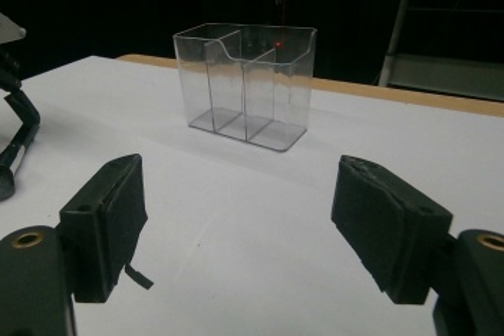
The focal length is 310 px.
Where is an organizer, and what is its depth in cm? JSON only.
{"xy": [246, 63], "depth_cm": 27.0}
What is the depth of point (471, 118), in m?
0.326
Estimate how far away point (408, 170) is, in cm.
26.5
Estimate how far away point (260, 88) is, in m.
0.276
